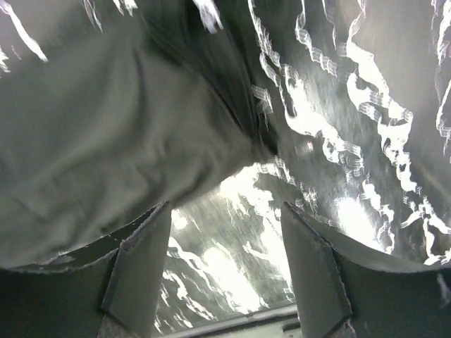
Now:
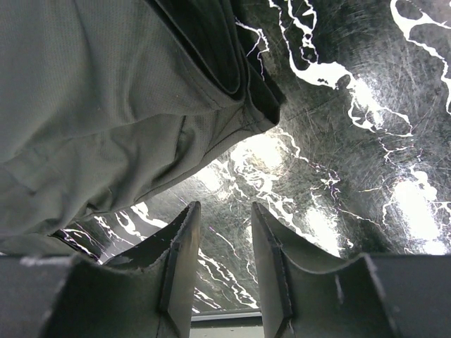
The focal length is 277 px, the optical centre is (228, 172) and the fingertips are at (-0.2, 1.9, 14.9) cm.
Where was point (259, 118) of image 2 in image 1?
[265, 152]
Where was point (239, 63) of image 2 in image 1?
[253, 114]
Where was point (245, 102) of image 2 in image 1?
[255, 139]
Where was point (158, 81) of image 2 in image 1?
[192, 124]
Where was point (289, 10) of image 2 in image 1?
[286, 80]
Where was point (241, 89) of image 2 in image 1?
[254, 131]
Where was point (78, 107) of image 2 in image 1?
[115, 143]
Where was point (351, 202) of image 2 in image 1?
[324, 209]
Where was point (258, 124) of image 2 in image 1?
[262, 155]
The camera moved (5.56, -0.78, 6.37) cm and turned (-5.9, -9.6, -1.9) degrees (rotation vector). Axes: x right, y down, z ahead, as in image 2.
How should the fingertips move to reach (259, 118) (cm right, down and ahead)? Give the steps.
Same point in image 1: (265, 152)
Lens distortion: small
Corrected for the turn = (265, 152) rotated by (5.9, 9.6, 1.9) degrees = (316, 124)
Disparity in x = 316 − 259 = 57 px
Pixels from centre = 316 − 228 = 88 px
Depth = (focal length × move right − pixels from centre × move ahead) ÷ disparity = (277 × 5.56 − 88 × 6.37) ÷ 57 = (1540.12 − 560.56) ÷ 57 = 979.56 ÷ 57 = 17.2 cm
Right of the camera = (x − centre x) × depth ÷ focal length = (259 − 228) × 17.2 ÷ 277 = 1.9 cm
Down from the camera = (y − centre y) × depth ÷ focal length = (118 − 172) × 17.2 ÷ 277 = -3.4 cm
From the fingertips = (right, down, depth) − fingertips = (1.9, -3.4, 17.2) − (-0.2, 1.9, 14.9) = (2.1, -5.3, 2.3) cm
Between the fingers? no
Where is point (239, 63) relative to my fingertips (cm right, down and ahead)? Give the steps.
Same point in image 1: (253, 114)
Lens distortion: small
Corrected for the turn = (253, 114) rotated by (5.9, 9.6, 1.9) degrees = (305, 83)
Disparity in x = 305 − 239 = 66 px
Pixels from centre = 305 − 228 = 77 px
Depth = (focal length × move right − pixels from centre × move ahead) ÷ disparity = (277 × 5.56 − 77 × 6.37) ÷ 66 = (1540.12 − 490.49) ÷ 66 = 1049.63 ÷ 66 = 15.9 cm
Right of the camera = (x − centre x) × depth ÷ focal length = (239 − 228) × 15.9 ÷ 277 = 0.6 cm
Down from the camera = (y − centre y) × depth ÷ focal length = (63 − 172) × 15.9 ÷ 277 = -6.3 cm
From the fingertips = (right, down, depth) − fingertips = (0.6, -6.3, 15.9) − (-0.2, 1.9, 14.9) = (0.8, -8.2, 1.0) cm
Between the fingers? no
